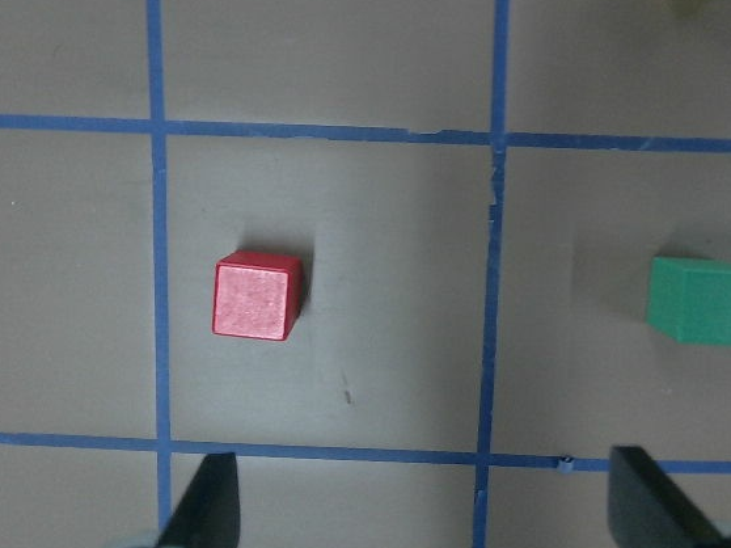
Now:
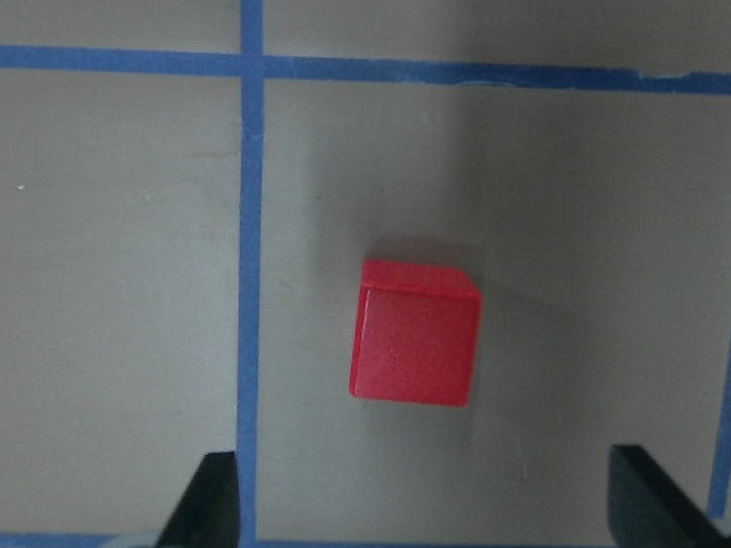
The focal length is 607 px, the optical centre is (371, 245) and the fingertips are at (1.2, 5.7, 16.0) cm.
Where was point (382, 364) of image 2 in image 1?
[232, 313]
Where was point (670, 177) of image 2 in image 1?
[432, 197]
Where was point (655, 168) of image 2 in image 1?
[422, 191]
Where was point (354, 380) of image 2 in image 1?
[214, 324]
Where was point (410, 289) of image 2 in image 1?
[248, 266]
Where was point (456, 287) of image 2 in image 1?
[281, 265]
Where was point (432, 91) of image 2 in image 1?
[274, 142]
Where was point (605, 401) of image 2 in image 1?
[396, 345]
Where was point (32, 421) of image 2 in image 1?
[21, 358]
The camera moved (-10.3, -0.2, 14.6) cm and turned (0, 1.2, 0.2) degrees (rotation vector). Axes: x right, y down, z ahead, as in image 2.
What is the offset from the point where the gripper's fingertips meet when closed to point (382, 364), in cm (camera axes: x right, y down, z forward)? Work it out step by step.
Same point in image 1: (232, 313)
Lens distortion: small
With the camera's turn undone = (232, 313) rotated by (0, -1.2, -0.2) degrees = (219, 314)
Shift in x = 219 - 382 = -163 px
Pixels from centre = 219 - 371 = -152 px
Depth = (focal length × move right - pixels from centre × move ahead) / shift = (607 × (-10.3) - (-152) × 14.6) / (-163) = (-6252.1 - (-2219.2)) / (-163) = -4032.9 / (-163) = 24.7 cm
Right of the camera = (x - centre x) × depth / focal length = (382 - 371) × 24.7 / 607 = 0.4 cm
Down from the camera = (y - centre y) × depth / focal length = (364 - 245) × 24.7 / 607 = 4.8 cm
Offset = (right, down, depth) - fingertips = (0.4, 4.8, 24.7) - (1.2, 5.7, 16.0) = (-0.8, -0.9, 8.7) cm
Would the fingertips close on that exact spot? no
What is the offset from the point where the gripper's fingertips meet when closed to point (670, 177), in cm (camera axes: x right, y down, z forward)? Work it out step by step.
Same point in image 1: (432, 197)
Lens distortion: small
With the camera's turn undone = (432, 197) rotated by (0, -1.2, -0.2) degrees = (419, 197)
Shift in x = 419 - 670 = -251 px
Pixels from centre = 419 - 371 = 48 px
Depth = (focal length × move right - pixels from centre × move ahead) / shift = (607 × (-10.3) - 48 × 14.6) / (-251) = (-6252.1 - 700.8) / (-251) = -6952.9 / (-251) = 27.7 cm
Right of the camera = (x - centre x) × depth / focal length = (670 - 371) × 27.7 / 607 = 13.6 cm
Down from the camera = (y - centre y) × depth / focal length = (177 - 245) × 27.7 / 607 = -3.1 cm
Offset = (right, down, depth) - fingertips = (13.6, -3.1, 27.7) - (1.2, 5.7, 16.0) = (12.4, -8.8, 11.7) cm
Would the fingertips close on that exact spot? no
